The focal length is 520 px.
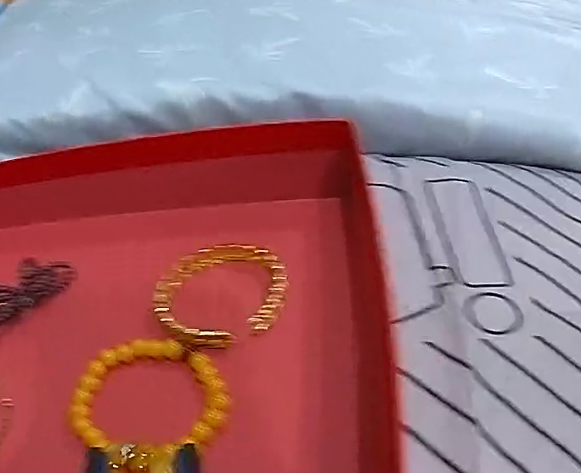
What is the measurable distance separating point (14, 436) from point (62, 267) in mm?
98

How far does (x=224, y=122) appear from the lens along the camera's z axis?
1.056 ft

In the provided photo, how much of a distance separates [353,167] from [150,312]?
0.117m

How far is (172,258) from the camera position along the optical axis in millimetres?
260

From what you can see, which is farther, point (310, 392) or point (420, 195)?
point (420, 195)

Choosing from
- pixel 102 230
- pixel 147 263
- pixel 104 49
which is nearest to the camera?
pixel 147 263

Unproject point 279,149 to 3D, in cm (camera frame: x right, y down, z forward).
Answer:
(-0.5, -4.4, 26.6)

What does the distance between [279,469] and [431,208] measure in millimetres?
160

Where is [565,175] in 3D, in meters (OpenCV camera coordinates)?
(0.172, -0.044, 0.293)

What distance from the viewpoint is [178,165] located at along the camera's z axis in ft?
0.893

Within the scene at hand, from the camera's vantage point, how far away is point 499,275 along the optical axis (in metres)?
0.238

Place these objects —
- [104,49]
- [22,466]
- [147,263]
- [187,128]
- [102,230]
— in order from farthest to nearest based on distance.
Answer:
[104,49], [187,128], [102,230], [147,263], [22,466]

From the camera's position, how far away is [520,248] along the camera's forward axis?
0.821 feet

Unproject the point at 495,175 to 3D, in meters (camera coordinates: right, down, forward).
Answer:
(0.121, -0.039, 0.292)

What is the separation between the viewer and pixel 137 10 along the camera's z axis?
0.481 m

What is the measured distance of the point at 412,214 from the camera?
27.2cm

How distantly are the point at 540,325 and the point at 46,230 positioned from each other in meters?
0.268

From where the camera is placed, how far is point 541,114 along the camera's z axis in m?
0.294

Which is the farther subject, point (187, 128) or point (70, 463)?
point (187, 128)

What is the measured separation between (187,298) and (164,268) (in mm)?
25

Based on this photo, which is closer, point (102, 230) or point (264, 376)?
point (264, 376)

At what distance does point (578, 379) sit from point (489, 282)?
0.203 ft

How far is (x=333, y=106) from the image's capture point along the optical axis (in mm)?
309
